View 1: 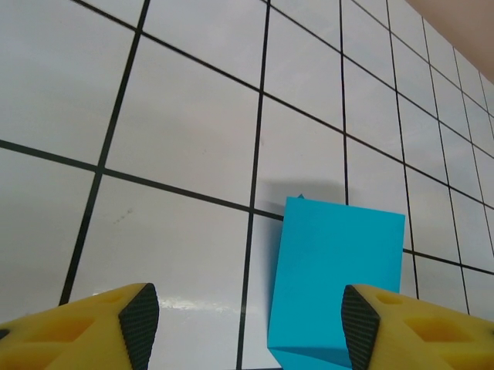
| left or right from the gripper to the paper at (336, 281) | Right |
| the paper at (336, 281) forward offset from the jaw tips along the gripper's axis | 8.7 cm |
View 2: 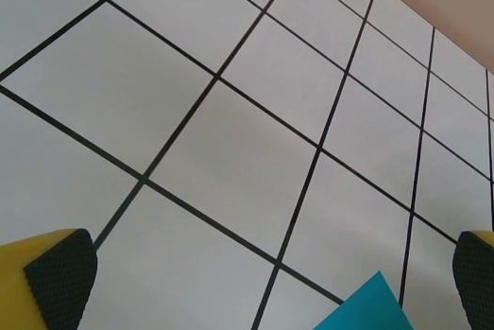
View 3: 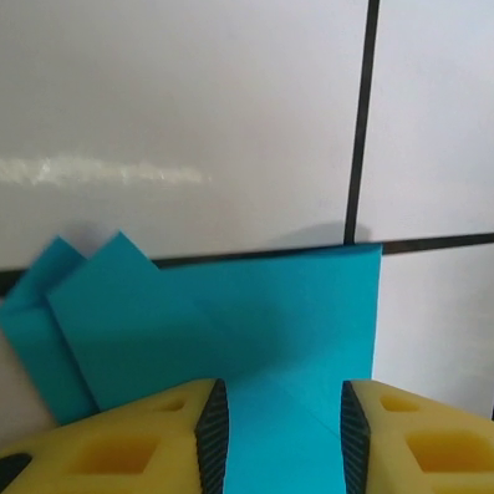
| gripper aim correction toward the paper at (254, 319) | Left by 0.6 cm; up by 1.1 cm |
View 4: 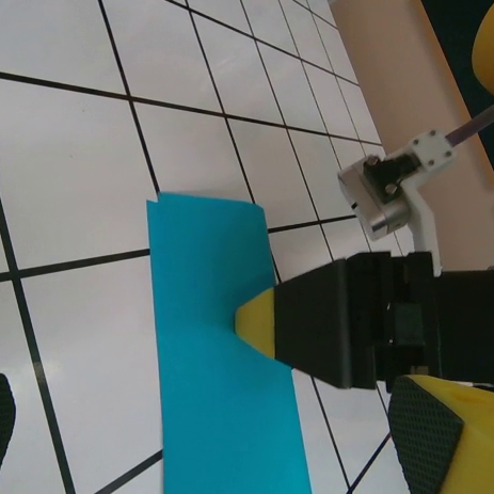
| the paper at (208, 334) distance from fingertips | 16.1 cm |
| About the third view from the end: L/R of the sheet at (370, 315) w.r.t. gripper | Right |
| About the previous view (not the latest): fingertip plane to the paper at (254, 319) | 1.1 cm |
